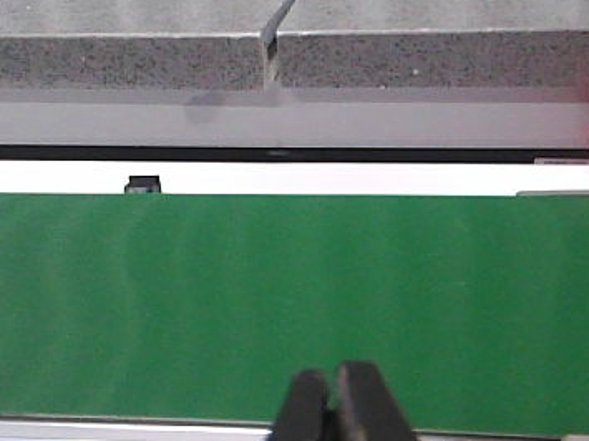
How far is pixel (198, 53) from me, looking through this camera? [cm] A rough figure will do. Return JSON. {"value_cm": 53}
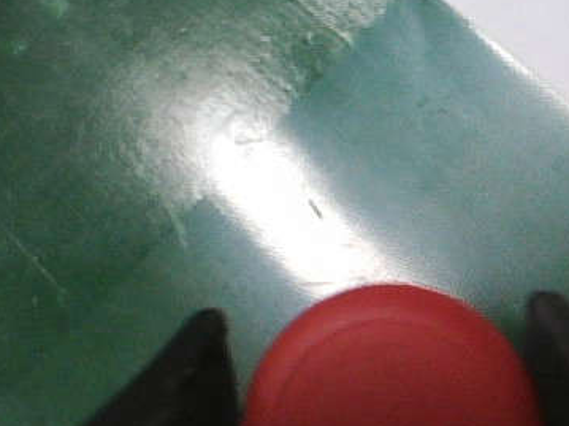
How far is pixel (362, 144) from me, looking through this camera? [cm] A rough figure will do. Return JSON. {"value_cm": 18}
